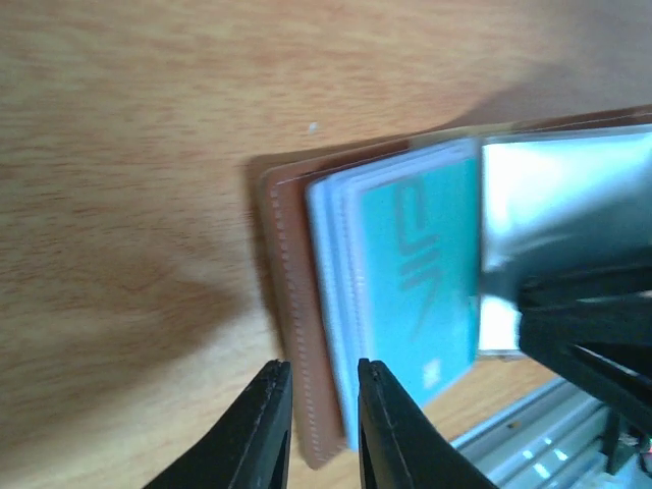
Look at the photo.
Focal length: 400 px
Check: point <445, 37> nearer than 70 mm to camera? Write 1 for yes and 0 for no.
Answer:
0
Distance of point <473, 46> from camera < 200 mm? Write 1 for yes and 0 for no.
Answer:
1
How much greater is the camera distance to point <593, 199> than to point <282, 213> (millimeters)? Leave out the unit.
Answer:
28
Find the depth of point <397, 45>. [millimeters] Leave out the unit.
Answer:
123
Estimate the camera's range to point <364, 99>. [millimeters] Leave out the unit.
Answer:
120
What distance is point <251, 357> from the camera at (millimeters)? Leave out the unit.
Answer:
117
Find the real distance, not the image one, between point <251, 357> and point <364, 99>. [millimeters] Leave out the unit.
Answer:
84
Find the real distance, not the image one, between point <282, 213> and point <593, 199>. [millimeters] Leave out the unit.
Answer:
111
